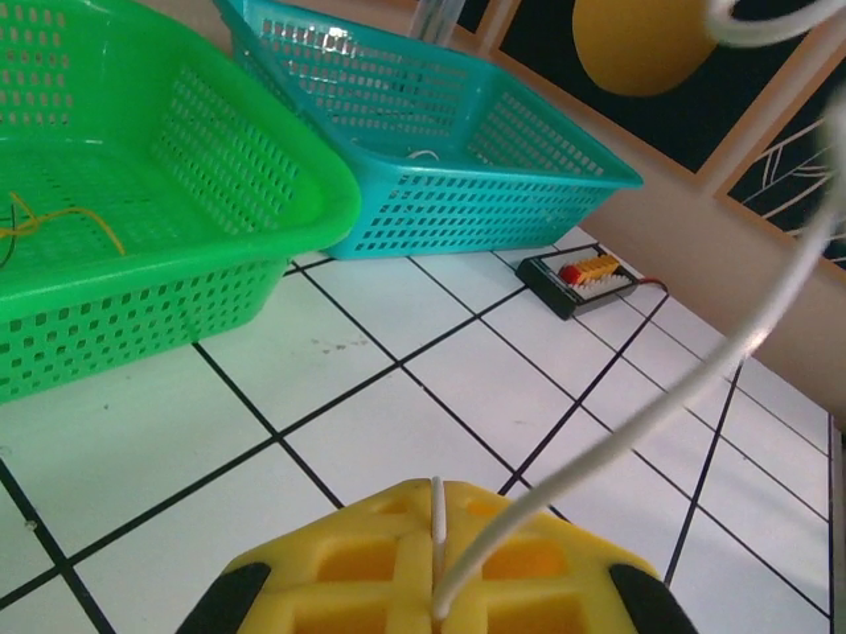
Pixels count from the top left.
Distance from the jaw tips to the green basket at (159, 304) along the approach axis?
5.2 in
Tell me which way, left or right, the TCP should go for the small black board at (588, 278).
Right
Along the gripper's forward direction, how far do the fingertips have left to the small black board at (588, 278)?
15.8 in
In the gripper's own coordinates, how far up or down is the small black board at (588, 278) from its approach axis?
4.5 in down
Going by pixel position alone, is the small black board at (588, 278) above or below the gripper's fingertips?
Above
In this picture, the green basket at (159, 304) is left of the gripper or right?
Left
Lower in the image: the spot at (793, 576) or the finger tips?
The spot at (793, 576)
